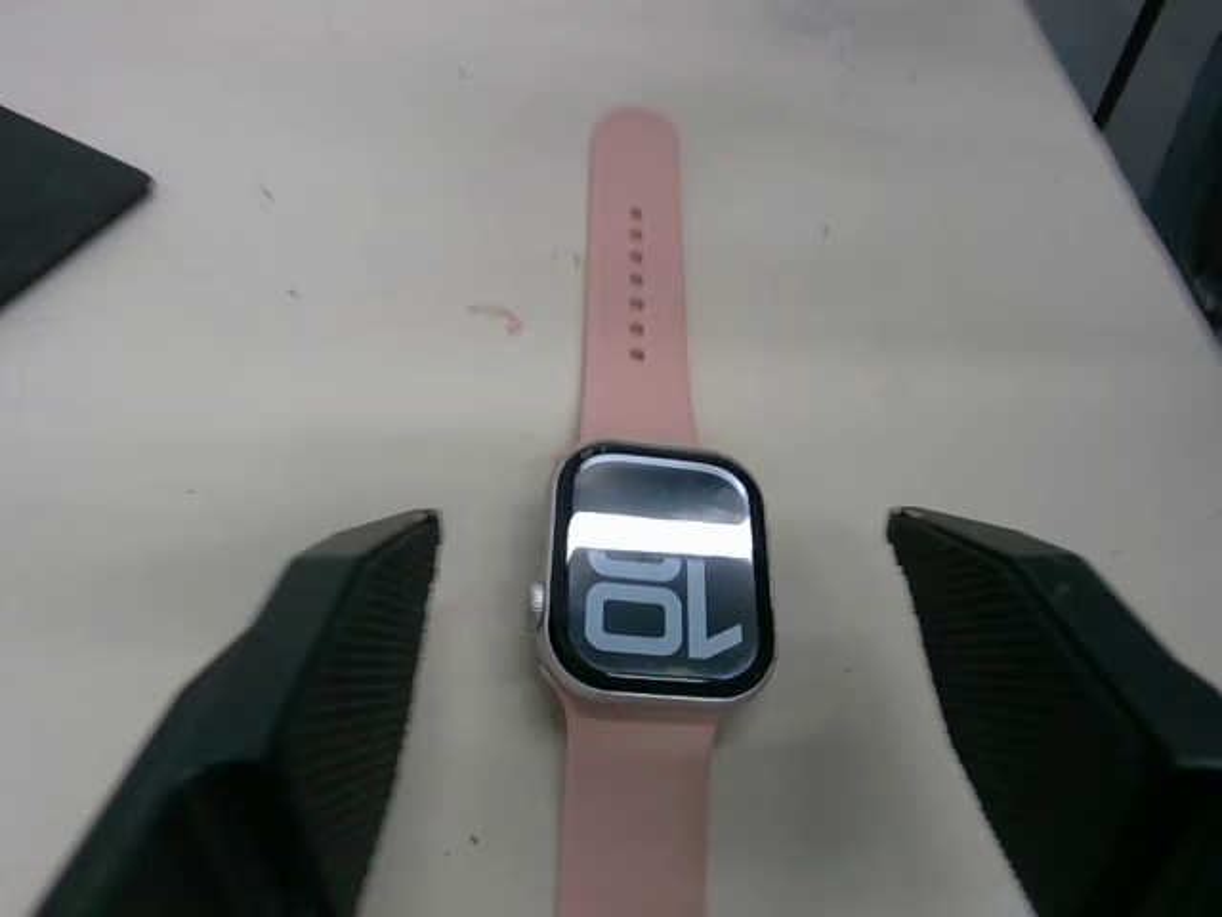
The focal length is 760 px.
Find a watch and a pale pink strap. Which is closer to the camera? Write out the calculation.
Watch: pixel (652, 602), depth ≈ 10.7 cm
Pale pink strap: pixel (634, 386), depth ≈ 14.1 cm
Comparison: 10.7 < 14.1
Answer: watch
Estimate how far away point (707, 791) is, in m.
0.105
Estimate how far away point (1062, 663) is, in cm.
6.5
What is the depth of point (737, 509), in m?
0.117
